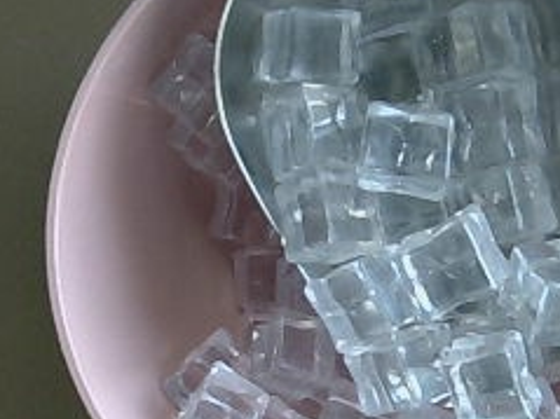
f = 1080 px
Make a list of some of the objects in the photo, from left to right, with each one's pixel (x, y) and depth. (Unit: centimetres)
1. clear ice cube: [303, 45]; 30.1 cm
2. clear ice cube: [303, 127]; 30.1 cm
3. clear ice cube: [326, 218]; 29.9 cm
4. clear ice cube: [362, 300]; 29.9 cm
5. clear ice cube: [406, 148]; 29.5 cm
6. clear ice cube: [455, 263]; 29.2 cm
7. clear ice cube: [472, 40]; 29.6 cm
8. clear ice cube: [495, 122]; 29.6 cm

